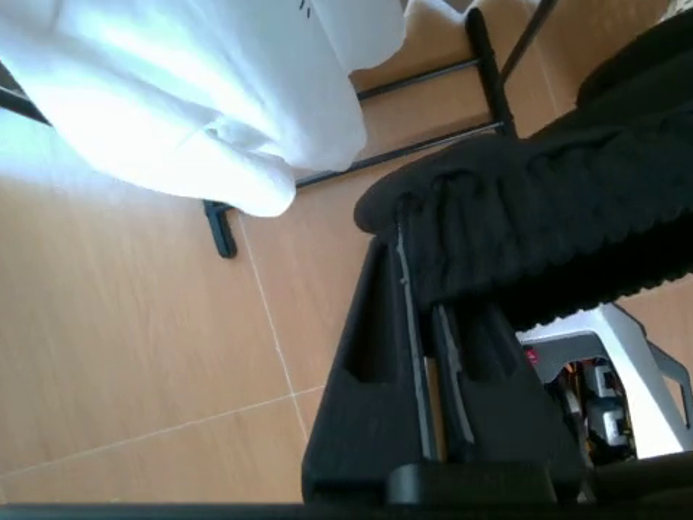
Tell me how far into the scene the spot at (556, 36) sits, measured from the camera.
around 1.131 m
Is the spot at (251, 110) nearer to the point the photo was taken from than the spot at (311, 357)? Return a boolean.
true
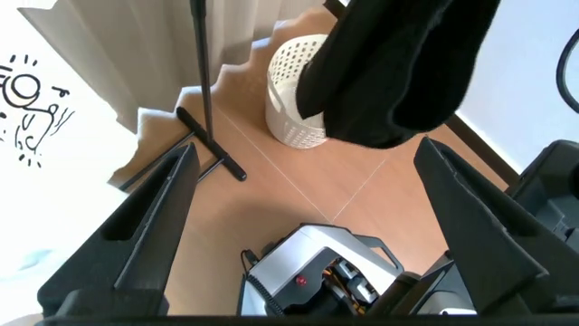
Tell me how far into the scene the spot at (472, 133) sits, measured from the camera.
around 1.467 m
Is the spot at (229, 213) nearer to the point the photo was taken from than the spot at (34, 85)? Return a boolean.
false
